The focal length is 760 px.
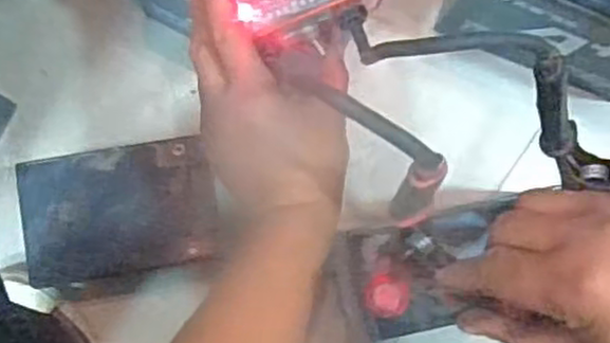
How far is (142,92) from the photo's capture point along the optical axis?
0.684m

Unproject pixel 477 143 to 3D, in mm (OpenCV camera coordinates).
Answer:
(157, -27, 713)

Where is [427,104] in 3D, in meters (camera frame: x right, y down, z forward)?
(0.112, -0.063, 0.715)

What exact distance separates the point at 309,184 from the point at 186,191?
0.182 m

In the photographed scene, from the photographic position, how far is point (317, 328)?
68.6cm

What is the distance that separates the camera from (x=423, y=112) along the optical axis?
71.7 cm

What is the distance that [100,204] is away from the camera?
57.8 cm

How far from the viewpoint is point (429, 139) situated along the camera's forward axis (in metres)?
0.725

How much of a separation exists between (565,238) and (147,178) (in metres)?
0.344

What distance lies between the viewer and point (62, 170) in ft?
1.880

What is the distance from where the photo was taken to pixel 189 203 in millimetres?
586

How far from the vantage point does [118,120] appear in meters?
0.681

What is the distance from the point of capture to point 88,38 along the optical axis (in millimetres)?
670

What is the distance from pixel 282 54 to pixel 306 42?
0.056 ft

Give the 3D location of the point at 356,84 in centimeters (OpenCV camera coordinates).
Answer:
(4.7, -8.2, 71.8)
